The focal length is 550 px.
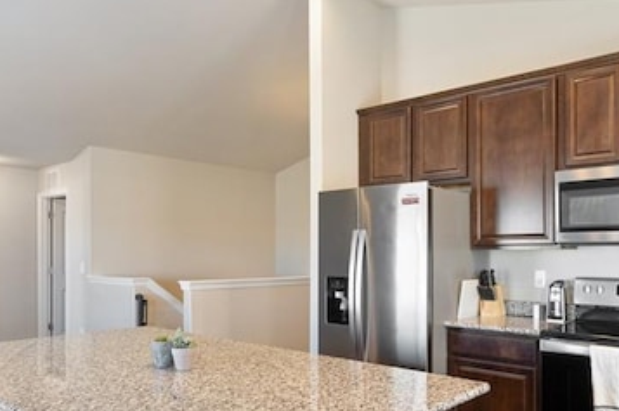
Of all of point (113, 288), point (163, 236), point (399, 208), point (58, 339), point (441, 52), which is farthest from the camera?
point (163, 236)

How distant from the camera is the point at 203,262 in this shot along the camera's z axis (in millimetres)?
7165

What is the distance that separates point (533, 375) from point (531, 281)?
2.63 ft

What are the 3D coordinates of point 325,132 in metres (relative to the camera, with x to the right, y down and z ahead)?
(0.13, -0.49, 3.88)

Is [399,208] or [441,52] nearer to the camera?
[399,208]

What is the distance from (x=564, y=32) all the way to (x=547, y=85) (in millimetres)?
602

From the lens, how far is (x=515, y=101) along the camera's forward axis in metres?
3.27

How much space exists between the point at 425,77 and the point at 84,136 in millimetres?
3763

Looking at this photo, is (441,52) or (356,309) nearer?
(356,309)

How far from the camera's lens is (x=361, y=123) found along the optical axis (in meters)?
4.10

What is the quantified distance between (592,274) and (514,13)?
1.85 metres

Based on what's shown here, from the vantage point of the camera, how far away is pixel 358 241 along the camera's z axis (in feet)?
11.2

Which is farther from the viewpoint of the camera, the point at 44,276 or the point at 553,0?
the point at 44,276

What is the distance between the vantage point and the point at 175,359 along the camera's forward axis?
6.49ft

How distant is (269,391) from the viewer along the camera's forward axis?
5.30ft

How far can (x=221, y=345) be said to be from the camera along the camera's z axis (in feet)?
7.90

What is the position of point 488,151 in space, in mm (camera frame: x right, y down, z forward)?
(1123, -334, 3376)

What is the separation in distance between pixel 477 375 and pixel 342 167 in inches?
67.6

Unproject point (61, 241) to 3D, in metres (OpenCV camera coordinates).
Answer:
(-3.06, 0.49, 7.45)

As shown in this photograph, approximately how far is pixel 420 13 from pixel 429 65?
0.40 metres

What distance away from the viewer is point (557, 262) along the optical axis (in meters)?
3.31

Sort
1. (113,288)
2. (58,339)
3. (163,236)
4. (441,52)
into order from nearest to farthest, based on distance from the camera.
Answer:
(58,339) → (441,52) → (113,288) → (163,236)

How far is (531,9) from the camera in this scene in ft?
12.0
